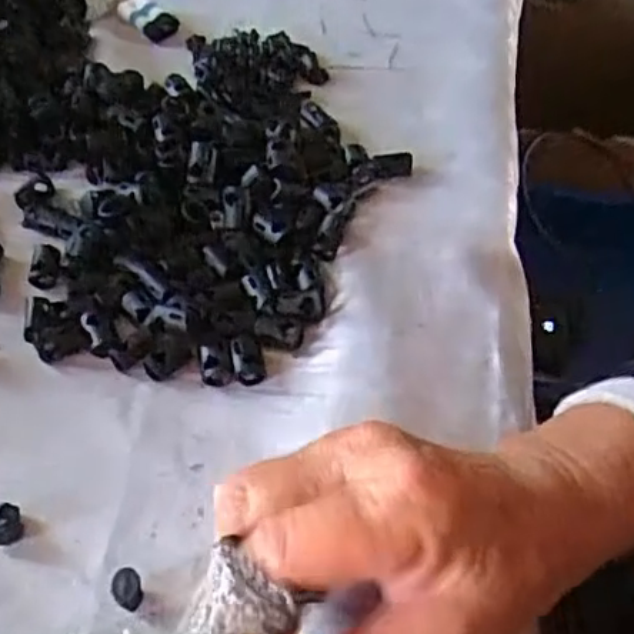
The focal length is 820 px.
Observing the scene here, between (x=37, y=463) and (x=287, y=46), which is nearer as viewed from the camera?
(x=37, y=463)

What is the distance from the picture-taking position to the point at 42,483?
1.024 feet

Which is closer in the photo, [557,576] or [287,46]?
[557,576]

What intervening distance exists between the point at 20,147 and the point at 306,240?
0.522ft

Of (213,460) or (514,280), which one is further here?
(514,280)

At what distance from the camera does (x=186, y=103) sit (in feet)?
1.34

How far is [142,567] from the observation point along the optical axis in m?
0.29

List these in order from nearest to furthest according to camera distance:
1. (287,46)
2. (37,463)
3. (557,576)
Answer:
(557,576), (37,463), (287,46)

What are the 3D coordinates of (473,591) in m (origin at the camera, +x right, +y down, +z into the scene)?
(0.043, 0.076, 0.233)

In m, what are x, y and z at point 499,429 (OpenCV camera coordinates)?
(0.071, 0.044, 0.331)

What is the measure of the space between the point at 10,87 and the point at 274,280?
6.92 inches

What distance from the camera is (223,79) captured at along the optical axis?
0.43m

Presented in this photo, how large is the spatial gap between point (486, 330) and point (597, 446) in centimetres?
8.5

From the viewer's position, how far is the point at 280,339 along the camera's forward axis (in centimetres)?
35.3

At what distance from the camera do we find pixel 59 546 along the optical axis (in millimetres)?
297

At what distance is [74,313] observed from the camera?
13.92 inches

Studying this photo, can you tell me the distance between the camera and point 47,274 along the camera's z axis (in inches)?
14.51

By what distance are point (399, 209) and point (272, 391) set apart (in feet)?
0.36

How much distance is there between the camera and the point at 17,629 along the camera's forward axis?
27.7cm

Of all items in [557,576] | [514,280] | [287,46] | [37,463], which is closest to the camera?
[557,576]

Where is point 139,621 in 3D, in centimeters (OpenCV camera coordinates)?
(-6.1, 10.3, 28.0)

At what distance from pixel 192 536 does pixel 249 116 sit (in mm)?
218

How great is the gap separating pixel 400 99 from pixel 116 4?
0.19m
